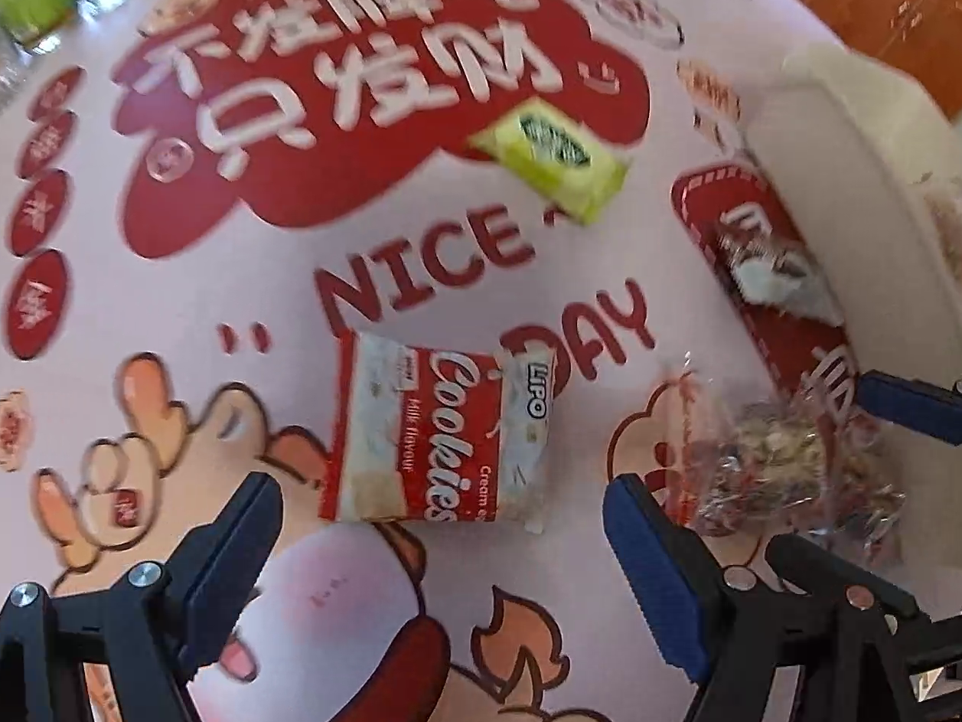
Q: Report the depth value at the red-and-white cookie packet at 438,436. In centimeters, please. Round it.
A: 16 cm
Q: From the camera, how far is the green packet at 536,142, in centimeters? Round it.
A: 20 cm
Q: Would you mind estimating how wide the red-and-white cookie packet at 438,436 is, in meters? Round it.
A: 0.07 m
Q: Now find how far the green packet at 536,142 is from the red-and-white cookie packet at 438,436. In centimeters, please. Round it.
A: 14 cm
